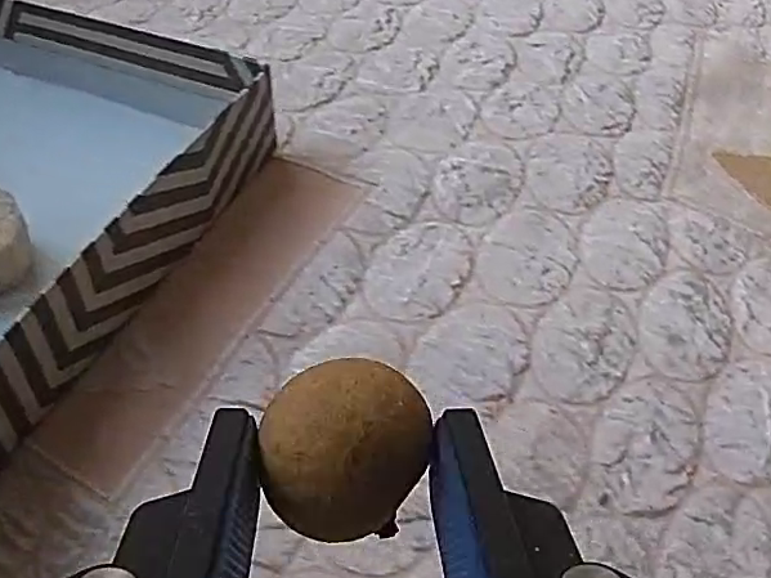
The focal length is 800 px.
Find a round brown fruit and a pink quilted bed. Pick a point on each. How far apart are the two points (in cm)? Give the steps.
Round brown fruit: pixel (343, 446), depth ≈ 10.9 cm
Pink quilted bed: pixel (582, 157), depth ≈ 27.9 cm
Difference across the image ≈ 10.8 cm
Depth difference = 27.9 − 10.9 = 17.0 cm
Total distance = √(difference across the image² + depth difference²) = √(10.8² + 17.0²) = 20.1 cm
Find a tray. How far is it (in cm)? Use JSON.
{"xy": [116, 273], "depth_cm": 21.4}
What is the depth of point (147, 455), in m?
0.198
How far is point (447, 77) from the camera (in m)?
0.316
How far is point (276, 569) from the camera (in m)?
0.176
